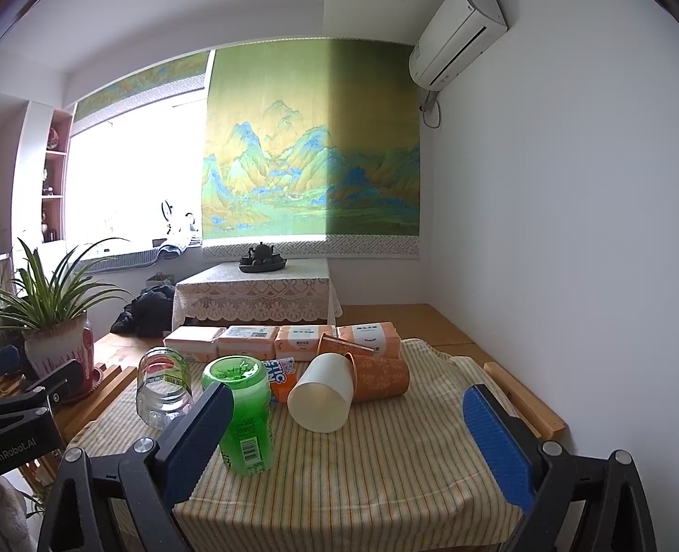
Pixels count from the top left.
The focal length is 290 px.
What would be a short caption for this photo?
Robot gripper facing a cluttered table
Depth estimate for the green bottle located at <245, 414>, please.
23.0 cm
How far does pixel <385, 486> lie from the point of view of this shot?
22.9 cm
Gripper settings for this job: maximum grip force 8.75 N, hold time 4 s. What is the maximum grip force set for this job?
The maximum grip force is set to 8.75 N.
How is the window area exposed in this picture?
The window is overexposed and looks almost pure white.
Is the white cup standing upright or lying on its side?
Lying on its side
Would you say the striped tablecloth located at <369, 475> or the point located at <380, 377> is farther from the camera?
The point located at <380, 377>
